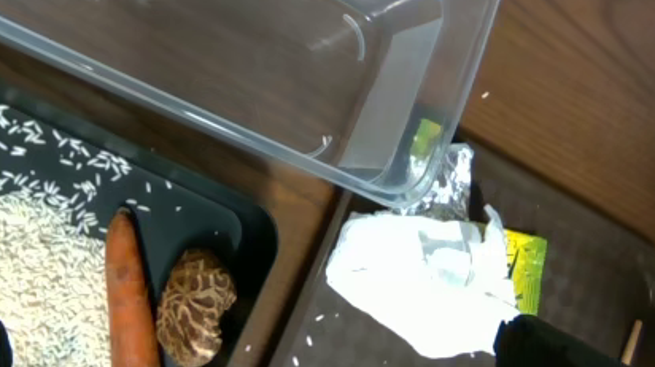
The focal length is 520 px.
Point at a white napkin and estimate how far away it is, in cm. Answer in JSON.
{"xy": [417, 270], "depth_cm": 30.9}
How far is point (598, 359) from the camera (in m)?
0.07
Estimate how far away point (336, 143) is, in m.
0.33
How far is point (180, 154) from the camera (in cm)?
30.5
